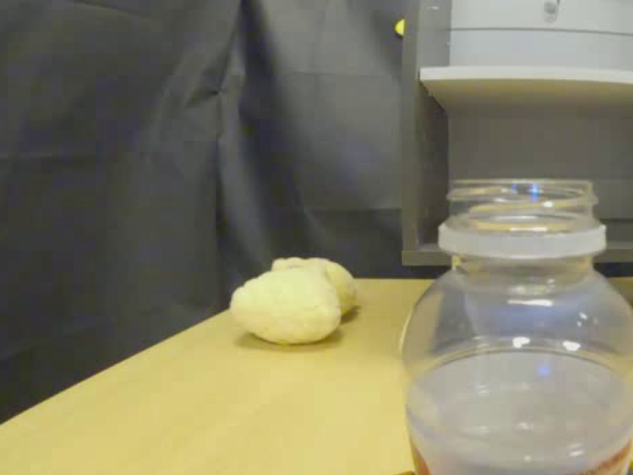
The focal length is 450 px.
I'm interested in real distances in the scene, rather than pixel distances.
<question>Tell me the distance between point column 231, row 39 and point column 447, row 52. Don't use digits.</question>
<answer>eighty-seven centimetres</answer>
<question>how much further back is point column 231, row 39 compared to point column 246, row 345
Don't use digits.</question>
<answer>sixty-five centimetres</answer>
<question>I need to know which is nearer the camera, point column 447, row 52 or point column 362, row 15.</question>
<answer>point column 447, row 52</answer>
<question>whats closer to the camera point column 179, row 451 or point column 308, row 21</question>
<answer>point column 179, row 451</answer>
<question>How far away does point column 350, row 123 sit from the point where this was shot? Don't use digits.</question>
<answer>one hundred eight centimetres</answer>
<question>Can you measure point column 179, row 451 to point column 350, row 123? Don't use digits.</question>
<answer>ninety-three centimetres</answer>
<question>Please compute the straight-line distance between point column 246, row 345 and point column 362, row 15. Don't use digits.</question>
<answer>one hundred two centimetres</answer>
